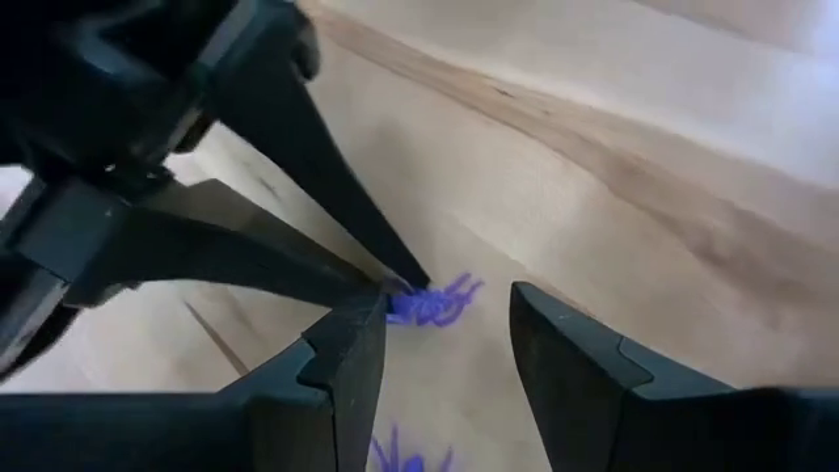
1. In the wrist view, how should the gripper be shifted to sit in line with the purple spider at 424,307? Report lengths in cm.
left: 0.8, down: 1.0
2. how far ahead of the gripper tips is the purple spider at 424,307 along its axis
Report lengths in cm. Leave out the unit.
1.7
